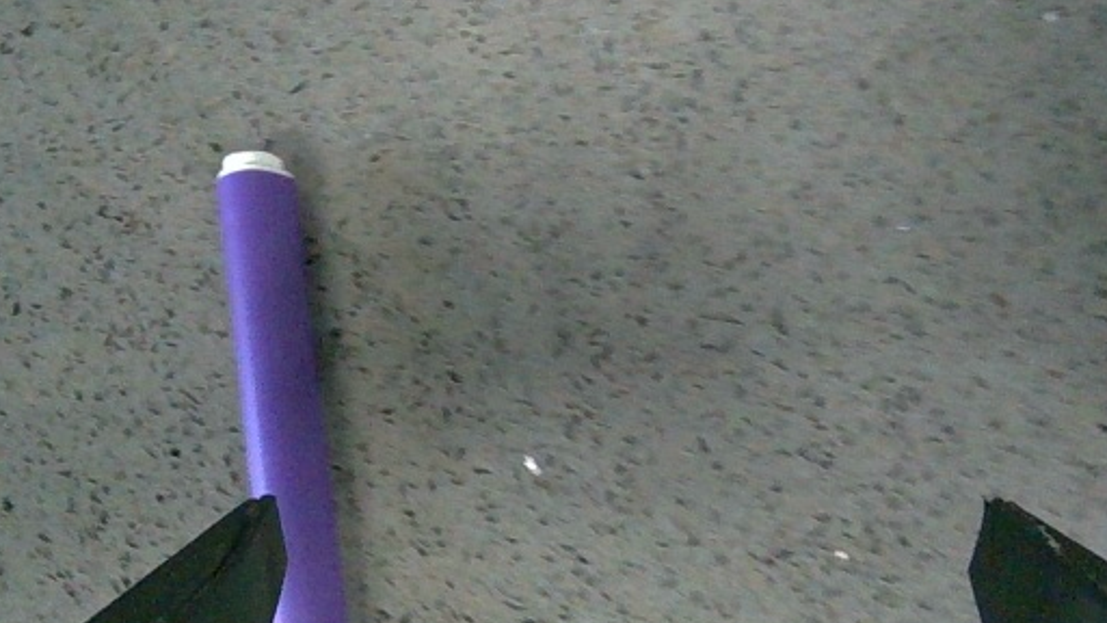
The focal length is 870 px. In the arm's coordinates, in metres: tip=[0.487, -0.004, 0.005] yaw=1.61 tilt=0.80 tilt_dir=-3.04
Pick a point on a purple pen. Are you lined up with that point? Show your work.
Purple pen: at (284, 448)
Where the gripper would land if lowered straight down: (600, 557)
Offset right in the picture ≈ -0.061 m
Offset up in the picture ≈ 0.018 m
Picture right, in the arm's axes = (cos(yaw), sin(yaw)) = (cos(1.61), sin(1.61)) = (-0.039, 0.999)
Picture up, in the arm's axes = (-sin(yaw), cos(yaw)) = (-0.999, -0.039)
Move = offset right × picture right + offset up × picture up = -0.061 × (-0.039, 0.999) + 0.018 × (-0.999, -0.039) = (-0.016, -0.062) m
New position = tip + move = (0.487, -0.004) + (-0.016, -0.062) = (0.471, -0.066) m
Length of the move = √((-0.016)² + (-0.062)²) = 0.064 m
Lined up (within 0.02 m)? 0.064 ≥ 0.02, so no
